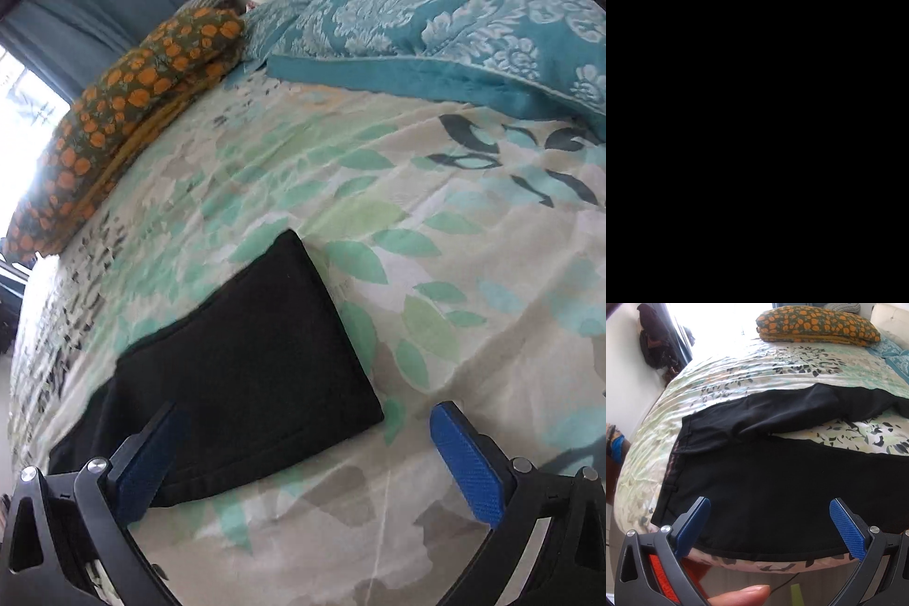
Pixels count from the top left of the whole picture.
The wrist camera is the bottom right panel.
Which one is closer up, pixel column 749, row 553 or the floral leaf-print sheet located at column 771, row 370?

Pixel column 749, row 553

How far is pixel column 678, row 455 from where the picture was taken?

Approximately 34.4 centimetres

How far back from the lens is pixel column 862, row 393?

Approximately 36.9 centimetres

